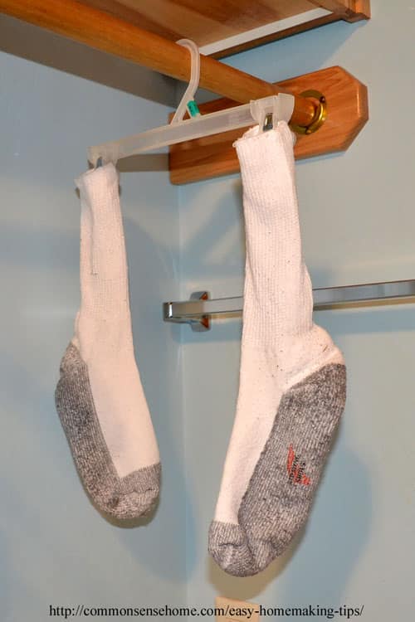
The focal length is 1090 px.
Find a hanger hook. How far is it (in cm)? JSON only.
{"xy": [192, 82], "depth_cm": 117.0}
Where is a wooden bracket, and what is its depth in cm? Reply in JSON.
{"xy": [305, 146], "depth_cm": 138.3}
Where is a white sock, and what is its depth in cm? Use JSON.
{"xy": [266, 328], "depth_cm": 112.3}
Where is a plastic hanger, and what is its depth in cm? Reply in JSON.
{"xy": [196, 122], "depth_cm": 114.7}
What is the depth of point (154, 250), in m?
1.499
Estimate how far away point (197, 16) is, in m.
1.369
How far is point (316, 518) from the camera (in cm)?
138.1
